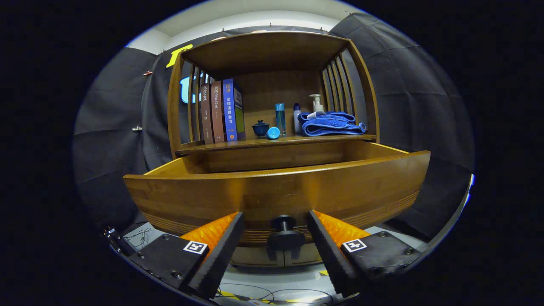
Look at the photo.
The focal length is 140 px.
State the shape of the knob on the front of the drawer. Round
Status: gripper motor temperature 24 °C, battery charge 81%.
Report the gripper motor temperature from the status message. The gripper motor temperature is 24 °C.
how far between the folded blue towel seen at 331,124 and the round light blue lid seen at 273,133 Approximately 153 mm.
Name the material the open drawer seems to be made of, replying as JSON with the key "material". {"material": "wood"}
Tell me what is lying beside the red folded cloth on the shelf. The folded cloth is blue, not red; bottles are beside it.
